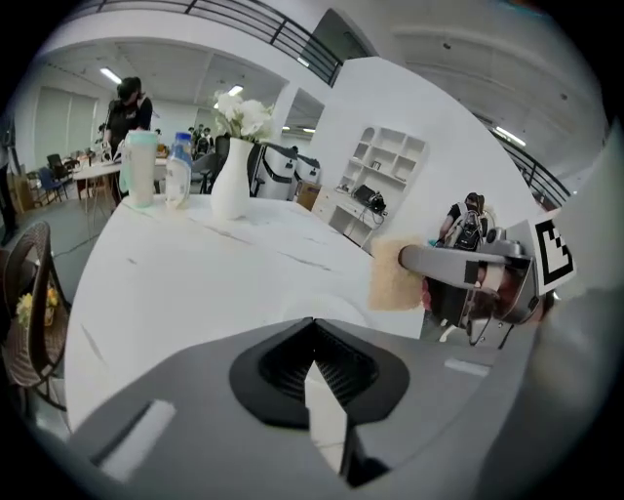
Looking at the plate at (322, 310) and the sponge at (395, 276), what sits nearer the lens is the sponge.
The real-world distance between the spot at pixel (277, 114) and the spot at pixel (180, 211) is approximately 291.4 centimeters.
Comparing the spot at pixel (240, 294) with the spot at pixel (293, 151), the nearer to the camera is the spot at pixel (240, 294).
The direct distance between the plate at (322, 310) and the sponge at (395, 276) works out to 13.6 centimeters.
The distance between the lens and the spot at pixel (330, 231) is 56.8 centimeters.
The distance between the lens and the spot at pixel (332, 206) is 201.0 centimeters.
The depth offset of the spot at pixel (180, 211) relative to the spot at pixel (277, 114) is -178.1 centimeters.
